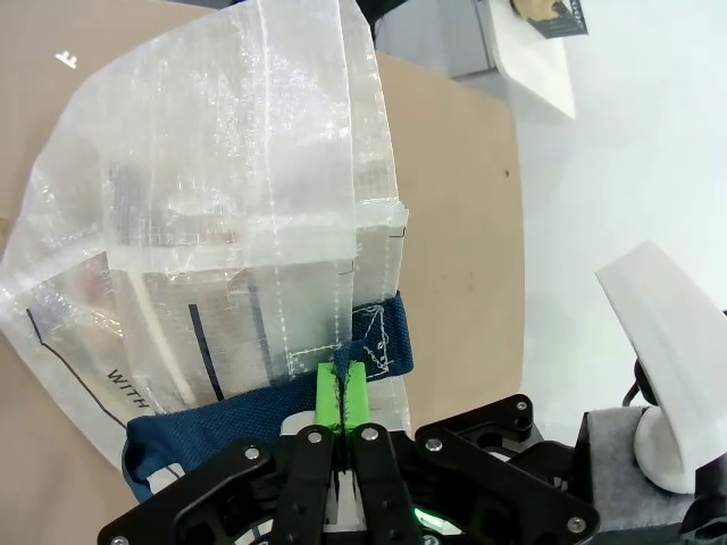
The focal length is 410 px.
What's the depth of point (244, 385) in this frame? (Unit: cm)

15.6

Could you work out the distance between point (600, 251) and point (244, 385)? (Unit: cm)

128.6

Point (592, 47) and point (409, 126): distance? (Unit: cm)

104.2

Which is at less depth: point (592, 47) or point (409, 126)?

point (409, 126)

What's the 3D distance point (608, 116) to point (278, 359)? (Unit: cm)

133.9

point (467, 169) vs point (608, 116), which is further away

point (608, 116)

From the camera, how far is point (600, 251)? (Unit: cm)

116.5

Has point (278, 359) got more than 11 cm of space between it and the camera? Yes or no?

yes

